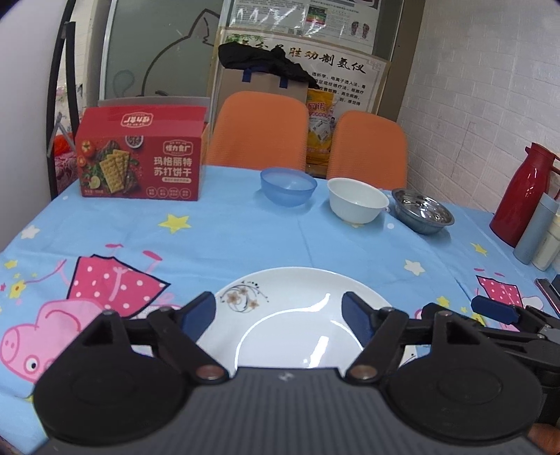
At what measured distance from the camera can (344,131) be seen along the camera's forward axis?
94.8cm

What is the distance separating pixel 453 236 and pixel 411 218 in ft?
0.453

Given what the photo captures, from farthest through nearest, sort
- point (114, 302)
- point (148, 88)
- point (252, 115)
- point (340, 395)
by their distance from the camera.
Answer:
point (148, 88)
point (252, 115)
point (114, 302)
point (340, 395)

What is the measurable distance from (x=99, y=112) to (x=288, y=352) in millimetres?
439

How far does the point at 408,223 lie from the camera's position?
1.498 ft

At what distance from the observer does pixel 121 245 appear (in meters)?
0.275

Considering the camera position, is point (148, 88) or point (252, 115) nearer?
point (252, 115)

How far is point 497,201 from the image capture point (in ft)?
2.194

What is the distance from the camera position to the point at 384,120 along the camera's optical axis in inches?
38.38

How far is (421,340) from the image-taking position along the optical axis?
86 millimetres

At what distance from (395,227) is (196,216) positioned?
339 millimetres

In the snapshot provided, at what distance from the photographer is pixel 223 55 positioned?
96.8 cm

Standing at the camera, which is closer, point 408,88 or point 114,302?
point 114,302

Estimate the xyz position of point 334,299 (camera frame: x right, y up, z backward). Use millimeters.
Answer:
(44, -64, -243)

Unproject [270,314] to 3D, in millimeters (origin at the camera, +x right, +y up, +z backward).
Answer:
(-17, -74, -232)

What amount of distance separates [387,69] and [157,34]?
1.299 metres

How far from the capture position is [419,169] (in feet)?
3.728
